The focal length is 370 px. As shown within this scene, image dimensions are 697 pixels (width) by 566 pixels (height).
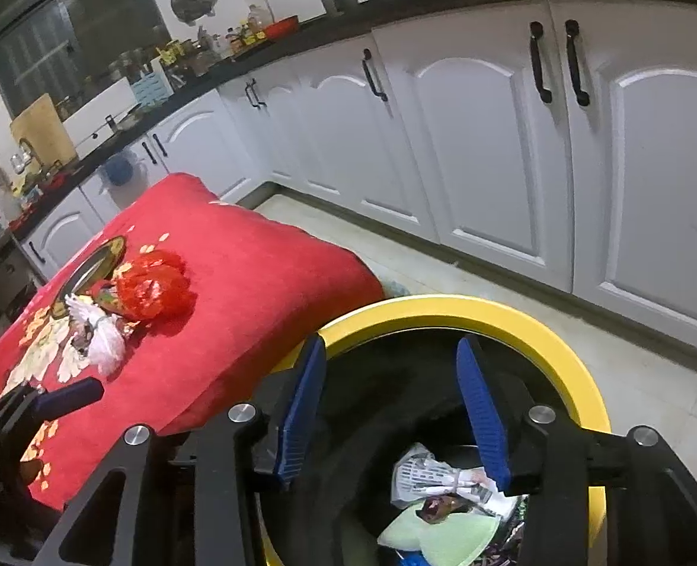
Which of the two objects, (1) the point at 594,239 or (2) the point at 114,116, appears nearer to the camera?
(1) the point at 594,239

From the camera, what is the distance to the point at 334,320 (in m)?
0.32

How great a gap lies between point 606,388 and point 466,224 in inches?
19.28

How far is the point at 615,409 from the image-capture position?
20.42 inches

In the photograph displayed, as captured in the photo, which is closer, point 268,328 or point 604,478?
point 604,478

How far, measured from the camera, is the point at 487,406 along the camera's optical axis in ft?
0.28

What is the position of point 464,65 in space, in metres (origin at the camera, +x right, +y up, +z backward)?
(0.186, 0.362, -0.504)

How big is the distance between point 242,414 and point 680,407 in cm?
76.0

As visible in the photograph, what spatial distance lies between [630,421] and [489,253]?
19.89 inches

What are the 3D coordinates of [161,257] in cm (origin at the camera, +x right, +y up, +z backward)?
(-19.6, 2.3, -34.4)

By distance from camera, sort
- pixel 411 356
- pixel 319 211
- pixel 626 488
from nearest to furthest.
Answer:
pixel 626 488 → pixel 411 356 → pixel 319 211

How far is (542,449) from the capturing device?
0.07m

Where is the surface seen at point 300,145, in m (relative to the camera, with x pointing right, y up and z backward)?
(-0.183, 0.492, -1.241)

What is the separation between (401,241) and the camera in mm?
1143

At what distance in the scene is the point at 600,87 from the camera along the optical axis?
0.34 m

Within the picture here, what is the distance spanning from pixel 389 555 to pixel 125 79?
241.2 cm

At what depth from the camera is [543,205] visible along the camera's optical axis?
58.5cm

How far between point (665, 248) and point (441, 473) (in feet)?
1.57

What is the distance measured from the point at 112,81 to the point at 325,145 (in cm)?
164.1

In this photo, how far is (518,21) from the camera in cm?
36.9

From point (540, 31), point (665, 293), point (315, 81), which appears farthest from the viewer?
point (315, 81)

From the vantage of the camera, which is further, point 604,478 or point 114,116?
point 114,116

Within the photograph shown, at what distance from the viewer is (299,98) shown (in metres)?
1.01
